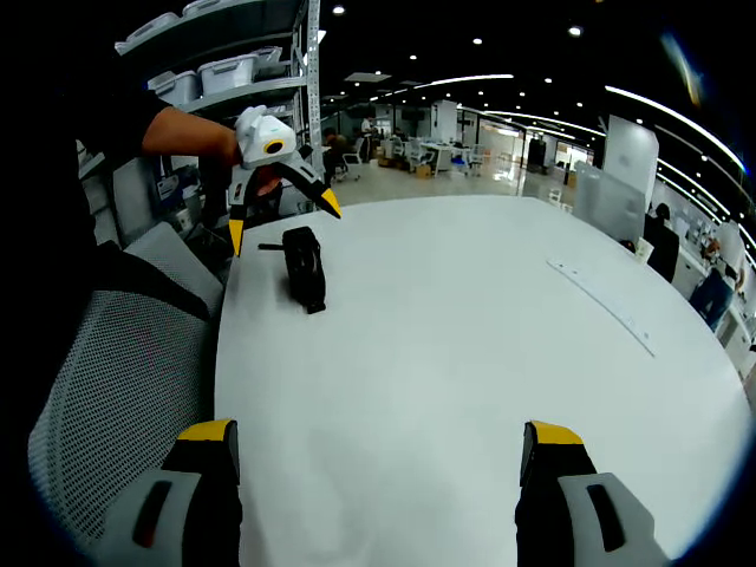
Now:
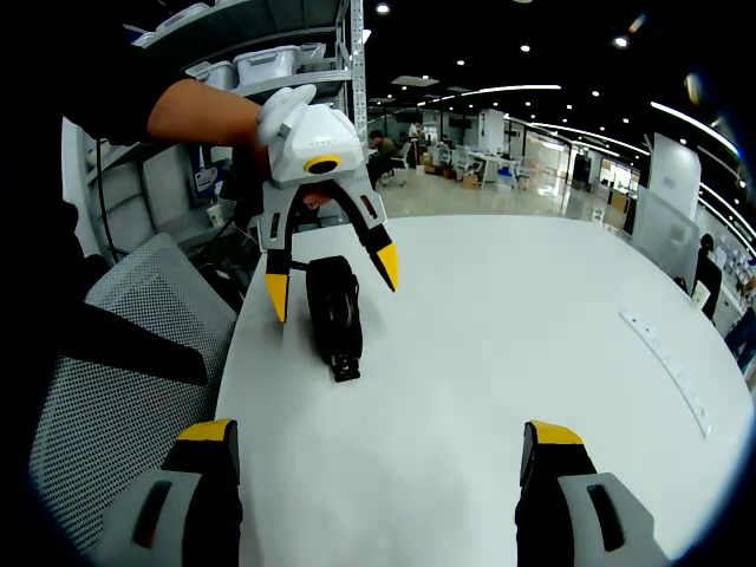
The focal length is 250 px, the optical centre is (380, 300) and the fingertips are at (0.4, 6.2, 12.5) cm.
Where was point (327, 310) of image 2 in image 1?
[300, 259]
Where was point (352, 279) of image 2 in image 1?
[315, 242]
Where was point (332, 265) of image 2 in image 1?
[300, 232]
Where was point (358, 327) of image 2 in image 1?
[322, 275]
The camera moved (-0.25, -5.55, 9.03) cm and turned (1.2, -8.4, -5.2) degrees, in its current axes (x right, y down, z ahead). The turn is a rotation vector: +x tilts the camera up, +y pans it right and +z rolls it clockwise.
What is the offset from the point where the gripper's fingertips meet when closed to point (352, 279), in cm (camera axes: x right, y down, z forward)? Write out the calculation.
Match in image 1: (315, 242)
Lens distortion: too large to triangulate
Depth ≈ 24.0 cm
Right of the camera = (x − centre x) × depth / focal length = (352 − 380) × 24.0 / 250 = -2.7 cm
Down from the camera = (y − centre y) × depth / focal length = (279 − 300) × 24.0 / 250 = -2.0 cm
Offset = (right, down, depth) − fingertips = (-2.7, -2.0, 24.0) − (0.4, 6.2, 12.5) = (-3.1, -8.2, 11.5) cm
Is that point where the fingertips would close? no
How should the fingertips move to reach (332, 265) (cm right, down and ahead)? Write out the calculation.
Match in image 1: (300, 232)
Lens distortion: too large to triangulate
Depth ≈ 24.4 cm
Right of the camera = (x − centre x) × depth / focal length = (332 − 380) × 24.4 / 250 = -4.7 cm
Down from the camera = (y − centre y) × depth / focal length = (265 − 300) × 24.4 / 250 = -3.4 cm
Offset = (right, down, depth) − fingertips = (-4.7, -3.4, 24.4) − (0.4, 6.2, 12.5) = (-5.1, -9.6, 11.9) cm
Is that point where the fingertips would close? no
